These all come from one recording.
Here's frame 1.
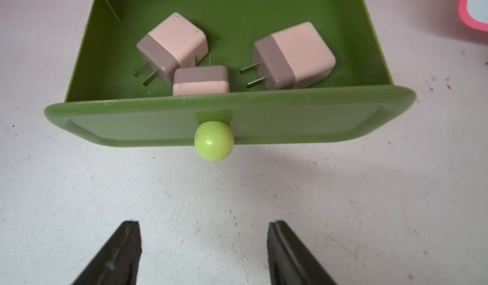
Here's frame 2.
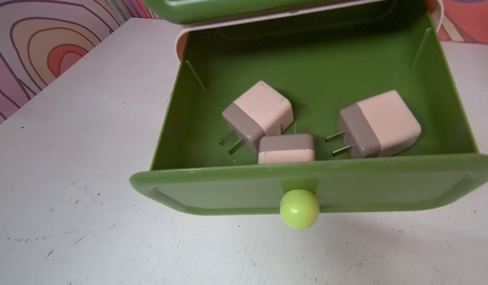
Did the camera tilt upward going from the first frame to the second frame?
Yes.
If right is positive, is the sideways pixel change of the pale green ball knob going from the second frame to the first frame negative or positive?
Negative.
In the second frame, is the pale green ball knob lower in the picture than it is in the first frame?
Yes.
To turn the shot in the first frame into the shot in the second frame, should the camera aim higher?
Yes.
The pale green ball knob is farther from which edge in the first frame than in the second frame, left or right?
Right.
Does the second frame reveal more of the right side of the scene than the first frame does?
No.
